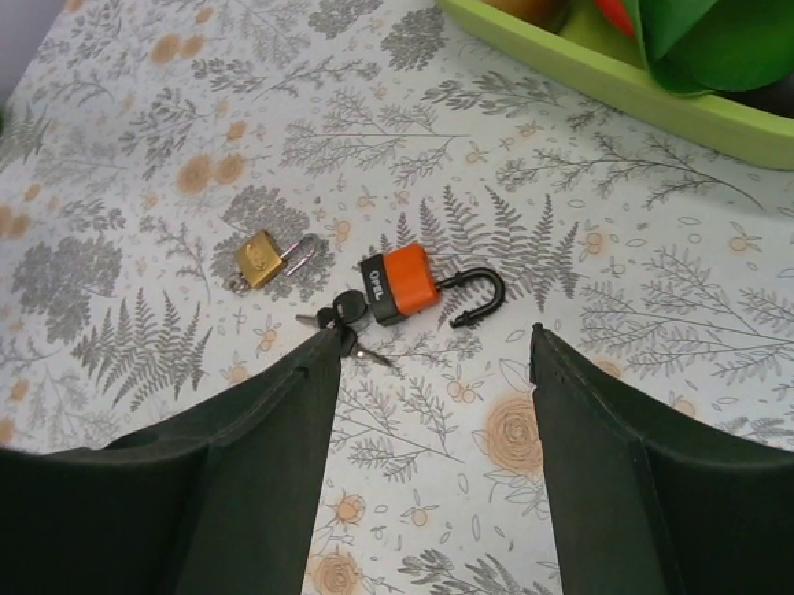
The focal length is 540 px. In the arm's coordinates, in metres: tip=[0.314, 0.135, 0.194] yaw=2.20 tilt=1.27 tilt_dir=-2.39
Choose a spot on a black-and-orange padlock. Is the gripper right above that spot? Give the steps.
Black-and-orange padlock: at (401, 285)
Where the gripper would land: (553, 414)
Offset right in the image ~ -0.086 m
Offset up in the image ~ 0.081 m
Image right, in the arm's axes = (cos(yaw), sin(yaw)) = (cos(2.20), sin(2.20)) = (-0.589, 0.808)
Image up, in the arm's axes = (-sin(yaw), cos(yaw)) = (-0.808, -0.589)
Move = offset right * image right + offset up * image up = -0.086 * (-0.589, 0.808) + 0.081 * (-0.808, -0.589) = (-0.015, -0.117) m
Target = tip + move = (0.314, 0.135) + (-0.015, -0.117) = (0.299, 0.018) m
Distance to move = sqrt((-0.015)**2 + (-0.117)**2) = 0.118 m
Lined up (within 0.02 m)? 0.118 >= 0.02, so no
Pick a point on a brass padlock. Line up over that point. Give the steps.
Brass padlock: at (261, 259)
Where the gripper would land: (553, 414)
Offset right in the image ~ -0.207 m
Offset up in the image ~ 0.121 m
Image right, in the arm's axes = (cos(yaw), sin(yaw)) = (cos(2.20), sin(2.20)) = (-0.589, 0.808)
Image up, in the arm's axes = (-sin(yaw), cos(yaw)) = (-0.808, -0.589)
Move = offset right * image right + offset up * image up = -0.207 * (-0.589, 0.808) + 0.121 * (-0.808, -0.589) = (0.024, -0.239) m
Target = tip + move = (0.314, 0.135) + (0.024, -0.239) = (0.338, -0.104) m
Distance to move = sqrt(0.024**2 + (-0.239)**2) = 0.240 m
Lined up before the move (within 0.02 m)? 0.240 >= 0.02, so no
